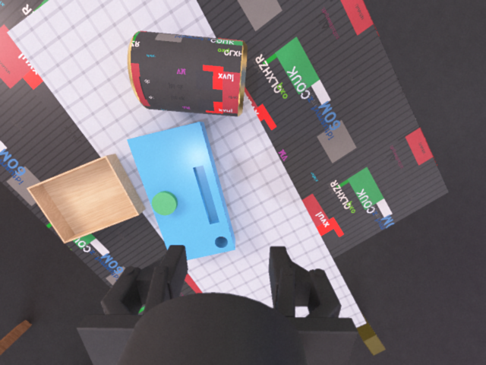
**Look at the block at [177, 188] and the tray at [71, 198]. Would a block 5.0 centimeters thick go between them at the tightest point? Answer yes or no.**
no

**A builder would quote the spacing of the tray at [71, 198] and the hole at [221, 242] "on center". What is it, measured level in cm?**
19.0 centimeters

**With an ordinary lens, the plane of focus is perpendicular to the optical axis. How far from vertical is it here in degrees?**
75°

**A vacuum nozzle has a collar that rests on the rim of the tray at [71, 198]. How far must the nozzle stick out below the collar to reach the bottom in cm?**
2.0 centimeters

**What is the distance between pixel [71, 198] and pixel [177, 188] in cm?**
16.2 centimeters

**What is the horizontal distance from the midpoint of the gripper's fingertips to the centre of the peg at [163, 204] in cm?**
9.1 centimeters

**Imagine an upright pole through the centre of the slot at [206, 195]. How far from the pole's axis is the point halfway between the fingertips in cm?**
3.7 centimeters

